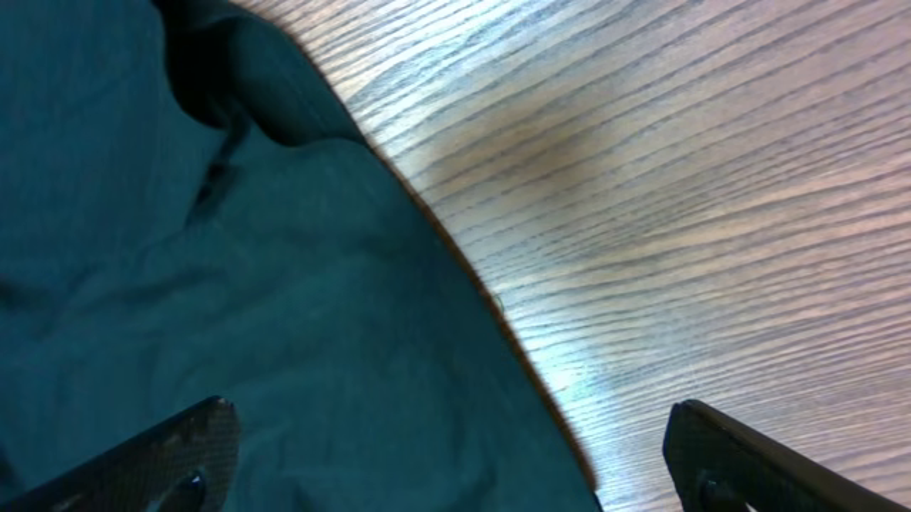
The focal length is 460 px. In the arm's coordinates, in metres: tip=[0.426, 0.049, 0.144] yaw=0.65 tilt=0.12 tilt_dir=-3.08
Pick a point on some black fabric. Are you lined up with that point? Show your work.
Black fabric: pixel (229, 268)
Spot straight below the gripper: (482, 218)
Error right in the picture ~ -0.142 m
Error up in the picture ~ -0.034 m
Picture right, in the arm's axes = (cos(yaw), sin(yaw)) = (cos(0.65), sin(0.65)) = (0.796, 0.605)
Picture up, in the arm's axes = (-sin(yaw), cos(yaw)) = (-0.605, 0.796)
Move = error right * picture right + error up * picture up = -0.142 * (0.796, 0.605) + (-0.034) * (-0.605, 0.796) = (-0.092, -0.113) m
Target = tip + move = (0.426, 0.049) + (-0.092, -0.113) = (0.334, -0.064) m
Distance to move = sqrt((-0.092)**2 + (-0.113)**2) = 0.146 m
Lined up (within 0.02 m)? 0.146 >= 0.02, so no
